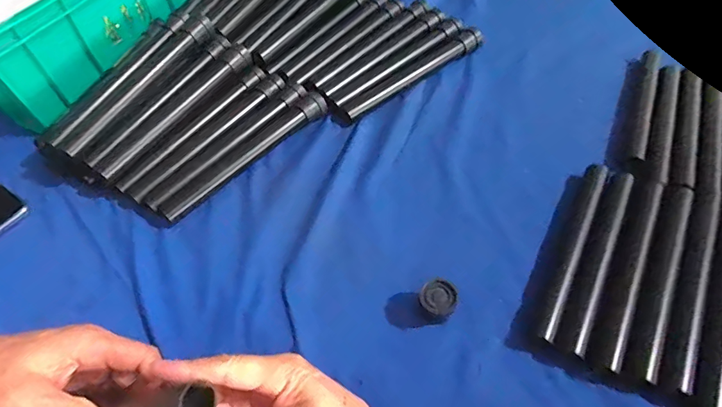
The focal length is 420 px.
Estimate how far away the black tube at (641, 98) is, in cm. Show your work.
Edges: (652, 50), (634, 158)
Physical size ≈ 13.5 cm
Size in pixels = sqrt((652 - 634)^2 + (158 - 50)^2) = 109 px
Depth = focal length * physical size / size in pixels = 420 * 13.5 / 109 = 52.0 cm
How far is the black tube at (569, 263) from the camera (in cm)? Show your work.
Edges: (597, 165), (540, 337)
Physical size ≈ 18.2 cm
Size in pixels = sqrt((597 - 540)^2 + (337 - 165)^2) = 181 px
Depth = focal length * physical size / size in pixels = 420 * 18.2 / 181 = 42.2 cm
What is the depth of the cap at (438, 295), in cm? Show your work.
Edges: (418, 297), (458, 297)
Physical size ≈ 3.8 cm
Size in pixels = 458 - 418 = 40 px
Depth = focal length * physical size / size in pixels = 420 * 3.8 / 40 = 39.9 cm
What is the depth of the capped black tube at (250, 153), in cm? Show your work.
Edges: (164, 216), (323, 97)
Physical size ≈ 24.4 cm
Size in pixels = sqrt((323 - 164)^2 + (216 - 97)^2) = 199 px
Depth = focal length * physical size / size in pixels = 420 * 24.4 / 199 = 51.5 cm
